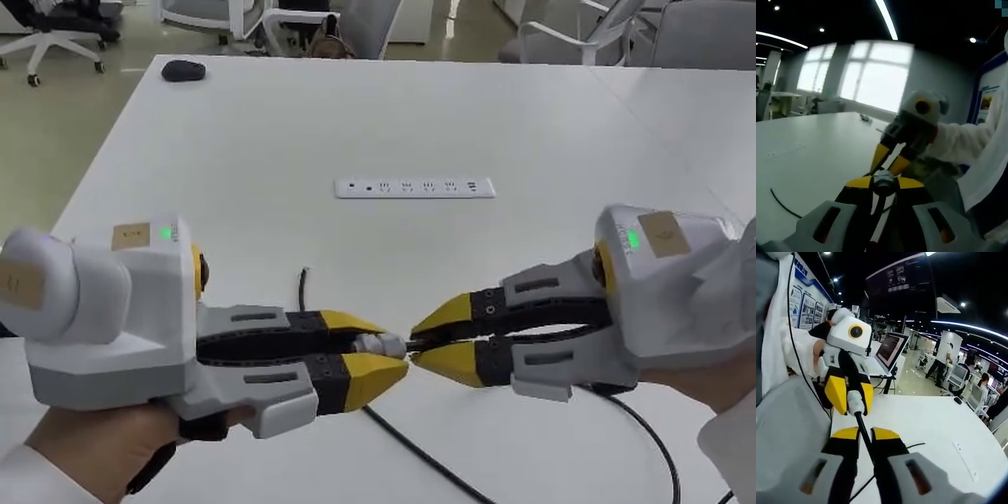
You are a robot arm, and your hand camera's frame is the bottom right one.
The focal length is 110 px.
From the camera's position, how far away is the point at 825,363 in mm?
142

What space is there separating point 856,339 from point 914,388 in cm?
278.6

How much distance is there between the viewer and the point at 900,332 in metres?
0.67

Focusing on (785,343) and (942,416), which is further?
(942,416)

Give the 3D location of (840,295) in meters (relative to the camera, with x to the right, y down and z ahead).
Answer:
(-1.585, -3.422, 3.391)

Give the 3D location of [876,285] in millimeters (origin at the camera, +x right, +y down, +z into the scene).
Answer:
(-16, -668, 590)

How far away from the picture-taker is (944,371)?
10.752 feet

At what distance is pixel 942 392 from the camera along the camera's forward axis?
2899mm

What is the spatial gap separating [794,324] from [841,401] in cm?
242.2

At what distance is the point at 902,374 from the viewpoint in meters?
3.54

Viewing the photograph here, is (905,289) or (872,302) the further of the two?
(872,302)

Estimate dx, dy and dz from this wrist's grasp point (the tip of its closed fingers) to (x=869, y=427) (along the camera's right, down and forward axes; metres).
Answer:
(-0.037, 0.146, 0.309)

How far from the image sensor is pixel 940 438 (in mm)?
441

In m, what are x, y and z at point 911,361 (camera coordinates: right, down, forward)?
(1.405, -0.745, 5.047)

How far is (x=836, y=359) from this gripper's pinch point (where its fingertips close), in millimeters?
113

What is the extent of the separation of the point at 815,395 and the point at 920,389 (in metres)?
2.80

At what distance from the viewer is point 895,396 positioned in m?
0.72

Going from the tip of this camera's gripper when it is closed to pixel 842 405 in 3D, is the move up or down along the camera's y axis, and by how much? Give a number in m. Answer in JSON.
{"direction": "up", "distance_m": 0.031}

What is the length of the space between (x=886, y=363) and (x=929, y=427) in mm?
444

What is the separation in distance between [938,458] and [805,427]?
1.689 ft

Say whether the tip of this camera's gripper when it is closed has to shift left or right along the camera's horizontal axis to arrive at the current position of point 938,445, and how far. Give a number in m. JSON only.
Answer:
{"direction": "right", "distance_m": 0.292}

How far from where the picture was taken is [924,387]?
3.02 meters

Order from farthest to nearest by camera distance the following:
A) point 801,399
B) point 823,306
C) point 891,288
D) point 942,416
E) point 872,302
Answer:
point 823,306
point 872,302
point 942,416
point 891,288
point 801,399

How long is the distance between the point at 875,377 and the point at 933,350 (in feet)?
17.99

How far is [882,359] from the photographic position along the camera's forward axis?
0.73 m

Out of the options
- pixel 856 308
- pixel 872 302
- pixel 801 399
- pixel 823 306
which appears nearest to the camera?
pixel 801 399

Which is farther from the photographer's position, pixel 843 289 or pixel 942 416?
pixel 843 289
